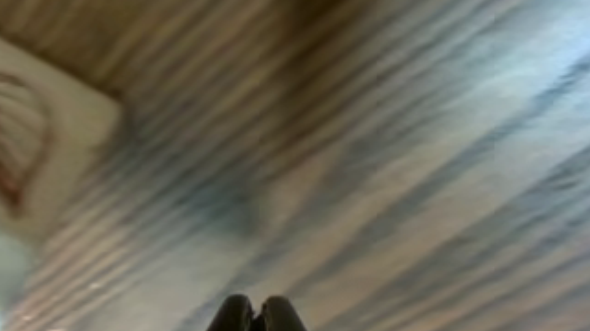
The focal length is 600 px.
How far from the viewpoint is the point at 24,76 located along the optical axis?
3.21 inches

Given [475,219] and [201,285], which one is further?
[201,285]

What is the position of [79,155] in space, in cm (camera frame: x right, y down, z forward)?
(-3.0, -0.1, 8.1)

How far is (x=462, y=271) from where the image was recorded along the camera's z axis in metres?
0.104

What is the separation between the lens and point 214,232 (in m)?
0.106

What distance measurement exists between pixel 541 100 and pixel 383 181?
2.5 cm

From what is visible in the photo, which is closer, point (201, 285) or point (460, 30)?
point (460, 30)

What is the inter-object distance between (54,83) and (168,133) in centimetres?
1.8

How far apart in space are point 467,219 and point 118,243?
0.062 meters

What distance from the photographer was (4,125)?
76 millimetres

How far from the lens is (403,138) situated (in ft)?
0.283

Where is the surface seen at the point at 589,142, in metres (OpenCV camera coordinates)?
(0.039, -0.003, 0.083)

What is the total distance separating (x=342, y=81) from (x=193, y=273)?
0.053 m

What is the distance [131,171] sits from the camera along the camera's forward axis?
0.099m

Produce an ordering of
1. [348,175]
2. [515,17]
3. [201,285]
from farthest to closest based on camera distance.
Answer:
[201,285] → [348,175] → [515,17]

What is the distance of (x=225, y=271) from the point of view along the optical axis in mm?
113

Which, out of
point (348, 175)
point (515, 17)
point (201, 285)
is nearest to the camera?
point (515, 17)

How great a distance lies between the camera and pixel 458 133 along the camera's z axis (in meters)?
0.085

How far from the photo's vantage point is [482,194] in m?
0.092

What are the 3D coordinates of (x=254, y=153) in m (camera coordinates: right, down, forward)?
(-0.006, -0.002, 0.092)

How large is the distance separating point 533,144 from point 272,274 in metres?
0.052

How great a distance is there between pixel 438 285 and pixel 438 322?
0.011m

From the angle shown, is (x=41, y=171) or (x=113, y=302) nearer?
(x=41, y=171)
